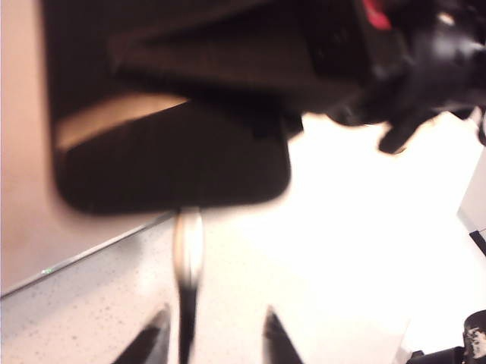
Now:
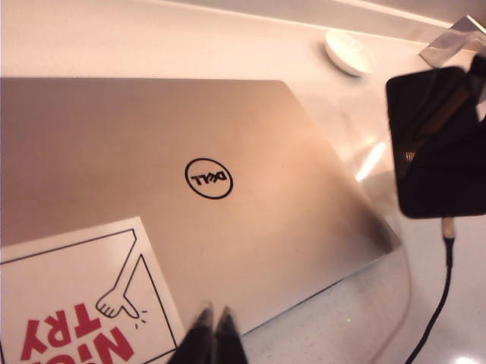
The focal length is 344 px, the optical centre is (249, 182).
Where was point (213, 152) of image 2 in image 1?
out of view
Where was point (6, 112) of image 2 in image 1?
out of view
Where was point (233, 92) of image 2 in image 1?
out of view
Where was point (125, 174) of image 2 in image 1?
out of view
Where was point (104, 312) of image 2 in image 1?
out of view
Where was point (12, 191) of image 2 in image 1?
out of view
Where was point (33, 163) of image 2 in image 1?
out of view
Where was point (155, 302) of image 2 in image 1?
out of view
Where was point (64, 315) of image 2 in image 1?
out of view
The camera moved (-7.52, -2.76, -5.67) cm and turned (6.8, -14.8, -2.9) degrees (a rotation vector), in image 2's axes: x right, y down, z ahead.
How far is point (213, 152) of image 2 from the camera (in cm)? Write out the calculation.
Same point in image 1: out of view, so can't triangulate
Estimated depth ≈ 29.1 cm
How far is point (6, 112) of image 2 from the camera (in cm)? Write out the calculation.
Same point in image 1: out of view, so can't triangulate
Estimated depth ≈ 22.9 cm
